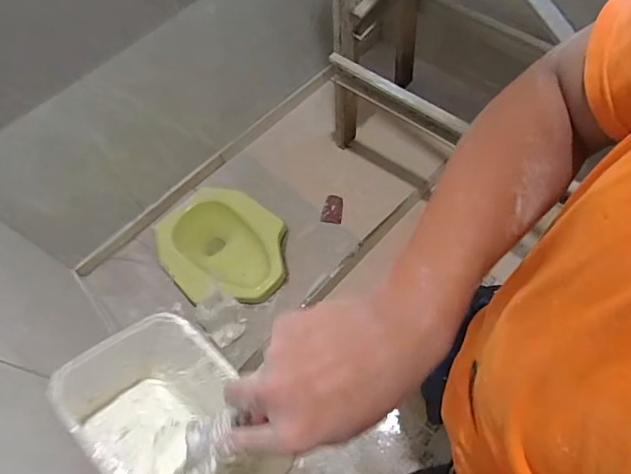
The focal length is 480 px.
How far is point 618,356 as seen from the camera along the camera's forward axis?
10.04 inches

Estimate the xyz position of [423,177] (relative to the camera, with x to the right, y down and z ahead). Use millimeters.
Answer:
(375, -207, 1632)

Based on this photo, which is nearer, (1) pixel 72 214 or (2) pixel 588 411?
(2) pixel 588 411

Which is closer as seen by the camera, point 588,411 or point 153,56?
point 588,411

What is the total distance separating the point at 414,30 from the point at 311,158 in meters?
0.54

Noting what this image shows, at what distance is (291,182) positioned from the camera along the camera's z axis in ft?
5.30

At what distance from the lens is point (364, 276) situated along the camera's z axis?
4.950ft

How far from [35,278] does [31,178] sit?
304 millimetres

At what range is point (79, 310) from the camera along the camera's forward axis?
1534 mm

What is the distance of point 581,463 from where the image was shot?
11.30 inches

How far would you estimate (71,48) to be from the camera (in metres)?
1.27

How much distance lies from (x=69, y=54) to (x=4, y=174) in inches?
13.40

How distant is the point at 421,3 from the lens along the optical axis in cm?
148.4

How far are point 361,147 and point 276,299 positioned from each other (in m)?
0.62

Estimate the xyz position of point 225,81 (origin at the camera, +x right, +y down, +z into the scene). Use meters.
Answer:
(-0.288, -0.507, 1.586)

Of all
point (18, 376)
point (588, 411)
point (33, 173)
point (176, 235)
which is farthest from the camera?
point (176, 235)

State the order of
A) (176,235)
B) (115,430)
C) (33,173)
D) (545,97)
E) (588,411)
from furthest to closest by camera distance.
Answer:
(176,235) > (33,173) > (115,430) > (545,97) > (588,411)

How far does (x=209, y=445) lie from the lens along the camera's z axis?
14.59 inches

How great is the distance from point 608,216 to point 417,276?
0.385 feet

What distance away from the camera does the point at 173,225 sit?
165.5 cm

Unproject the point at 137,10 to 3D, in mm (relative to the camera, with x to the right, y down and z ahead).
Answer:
(-476, -610, 1335)

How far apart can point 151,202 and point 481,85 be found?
127.0 cm

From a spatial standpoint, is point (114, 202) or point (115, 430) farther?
point (114, 202)
